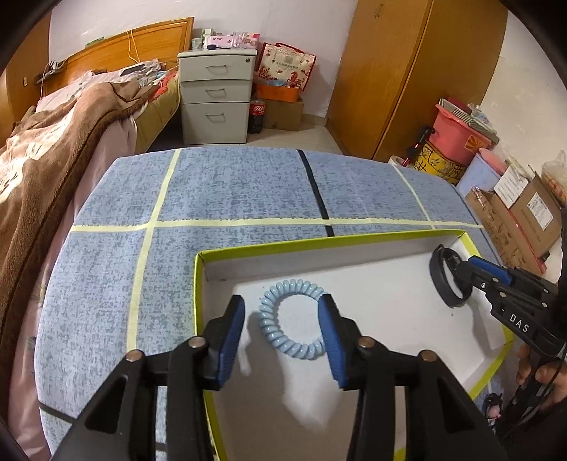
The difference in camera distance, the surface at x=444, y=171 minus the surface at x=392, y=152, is -148 millimetres.
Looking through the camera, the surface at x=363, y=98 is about 943 millimetres away.
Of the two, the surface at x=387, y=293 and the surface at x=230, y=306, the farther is the surface at x=387, y=293.
